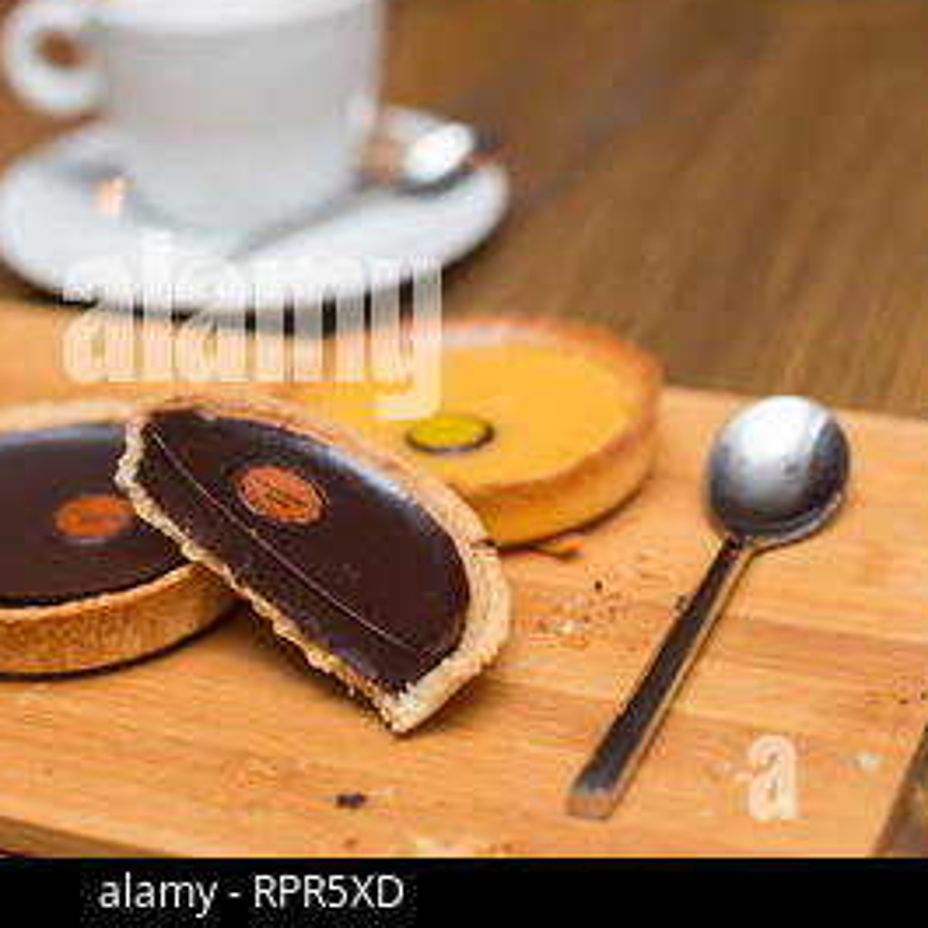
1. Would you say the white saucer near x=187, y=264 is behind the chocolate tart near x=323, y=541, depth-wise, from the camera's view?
Yes.
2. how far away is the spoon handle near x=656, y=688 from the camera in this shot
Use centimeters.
The spoon handle near x=656, y=688 appears at a camera distance of 60.8 centimetres.
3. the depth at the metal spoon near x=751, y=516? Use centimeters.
From the lens, the metal spoon near x=751, y=516 is about 66.9 centimetres away.
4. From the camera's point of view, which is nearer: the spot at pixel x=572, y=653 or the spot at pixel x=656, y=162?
When the spot at pixel x=572, y=653 and the spot at pixel x=656, y=162 are compared by distance to the camera, the closer is the spot at pixel x=572, y=653.
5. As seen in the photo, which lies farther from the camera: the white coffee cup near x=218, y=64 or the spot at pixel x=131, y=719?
Between the white coffee cup near x=218, y=64 and the spot at pixel x=131, y=719, the greater distance from the camera belongs to the white coffee cup near x=218, y=64.
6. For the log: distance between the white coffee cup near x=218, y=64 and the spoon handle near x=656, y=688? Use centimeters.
From the white coffee cup near x=218, y=64 to the spoon handle near x=656, y=688 it is 26.3 centimetres.
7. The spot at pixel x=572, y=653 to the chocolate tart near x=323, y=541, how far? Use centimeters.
As the crow flies, the spot at pixel x=572, y=653 to the chocolate tart near x=323, y=541 is 5.8 centimetres.
